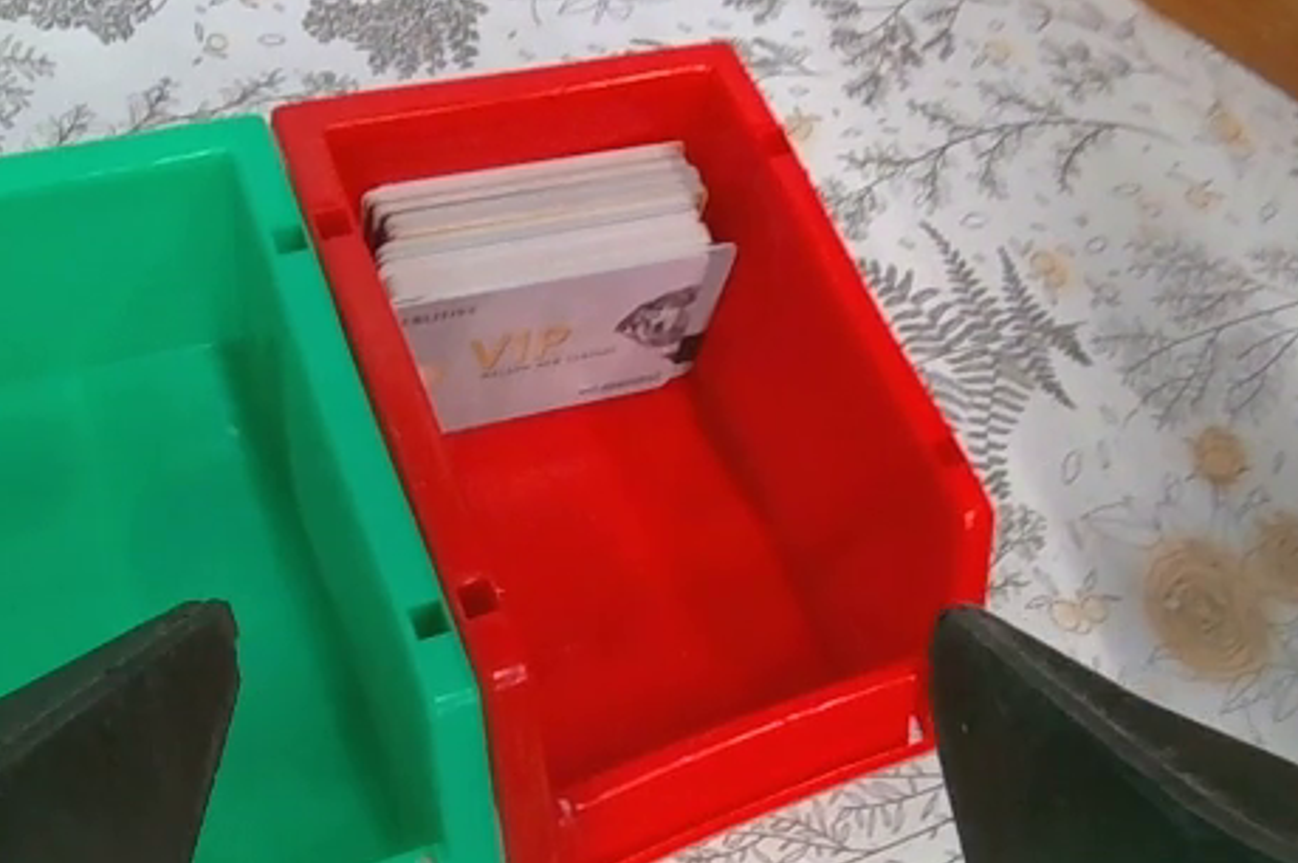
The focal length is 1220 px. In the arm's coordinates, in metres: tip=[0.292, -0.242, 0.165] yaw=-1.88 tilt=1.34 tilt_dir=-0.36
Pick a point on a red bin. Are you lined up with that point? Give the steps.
Red bin: at (853, 452)
Going straight down, the gripper lands at: (483, 791)
Error right in the picture ~ 0.087 m
Error up in the picture ~ 0.087 m
Picture right, in the arm's axes = (cos(yaw), sin(yaw)) = (cos(-1.88), sin(-1.88)) = (-0.304, -0.953)
Picture up, in the arm's axes = (-sin(yaw), cos(yaw)) = (0.953, -0.304)
Move = error right * picture right + error up * picture up = 0.087 * (-0.304, -0.953) + 0.087 * (0.953, -0.304) = (0.056, -0.109) m
New position = tip + move = (0.292, -0.242) + (0.056, -0.109) = (0.348, -0.351) m
Distance to move = sqrt(0.056**2 + (-0.109)**2) = 0.123 m
Lined up (within 0.02 m)? 0.123 >= 0.02, so no
